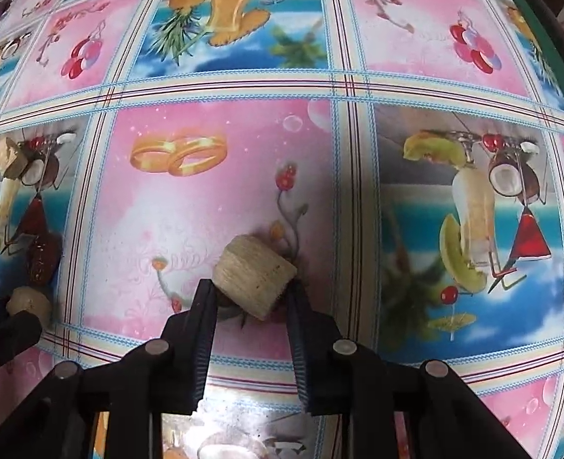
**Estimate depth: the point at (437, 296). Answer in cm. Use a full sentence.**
The camera is separated from the point at (437, 296) by 12.6 centimetres.

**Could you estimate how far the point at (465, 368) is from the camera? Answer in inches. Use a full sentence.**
From the lens, the point at (465, 368) is about 4.6 inches away.

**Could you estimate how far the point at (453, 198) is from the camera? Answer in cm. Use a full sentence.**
The point at (453, 198) sits 13.5 centimetres from the camera.

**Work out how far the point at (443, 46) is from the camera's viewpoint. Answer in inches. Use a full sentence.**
The distance from the camera to the point at (443, 46) is 6.1 inches.

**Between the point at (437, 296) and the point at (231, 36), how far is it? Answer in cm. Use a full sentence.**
The Euclidean distance from the point at (231, 36) to the point at (437, 296) measures 18.5 centimetres.

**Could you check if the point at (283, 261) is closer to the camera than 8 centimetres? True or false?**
false

